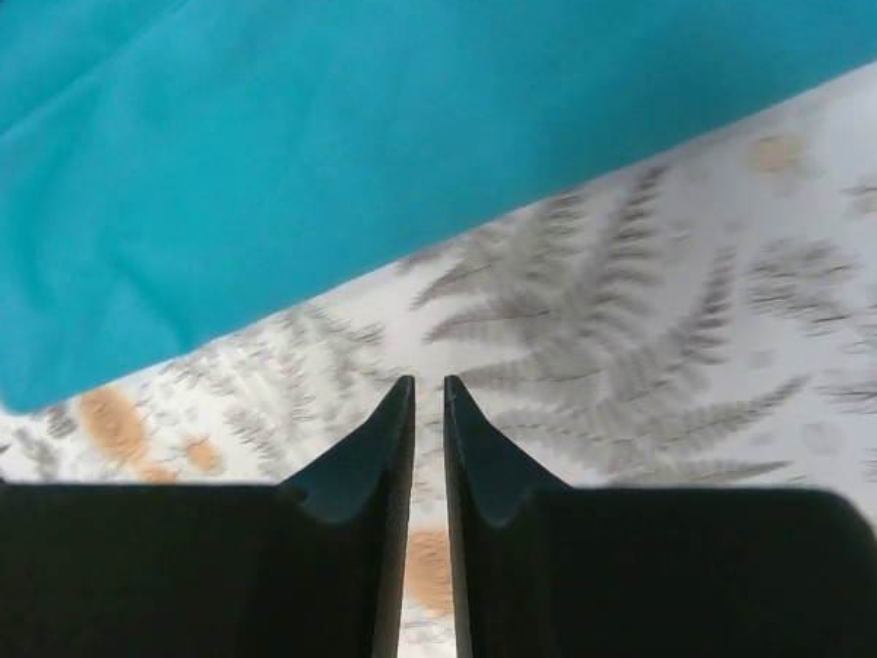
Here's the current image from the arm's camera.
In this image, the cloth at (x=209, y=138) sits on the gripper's left.
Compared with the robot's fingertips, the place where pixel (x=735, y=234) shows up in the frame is higher.
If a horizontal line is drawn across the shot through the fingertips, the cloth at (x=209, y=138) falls above it.
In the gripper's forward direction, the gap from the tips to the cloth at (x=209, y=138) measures 9.2 cm.
